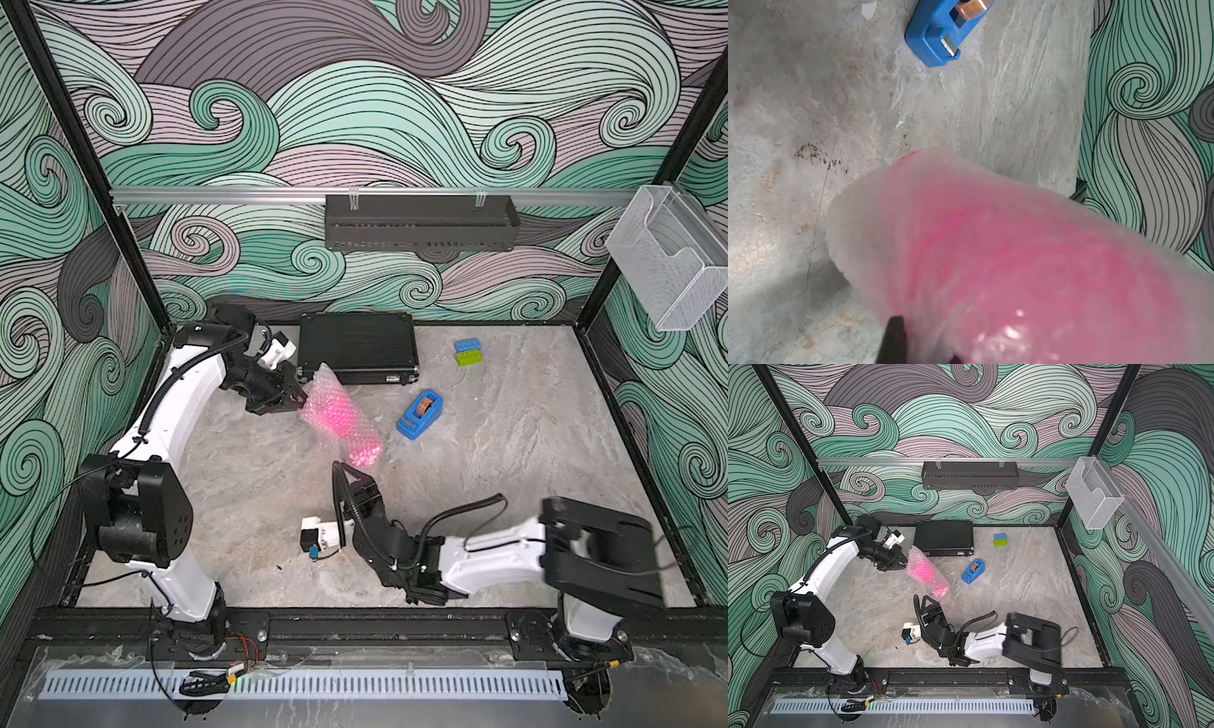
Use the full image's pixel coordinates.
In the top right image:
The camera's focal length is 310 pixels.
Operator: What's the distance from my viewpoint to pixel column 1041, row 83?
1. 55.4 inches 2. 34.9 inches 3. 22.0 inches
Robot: 3
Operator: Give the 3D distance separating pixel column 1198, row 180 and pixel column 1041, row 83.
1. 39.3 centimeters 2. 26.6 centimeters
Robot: 1
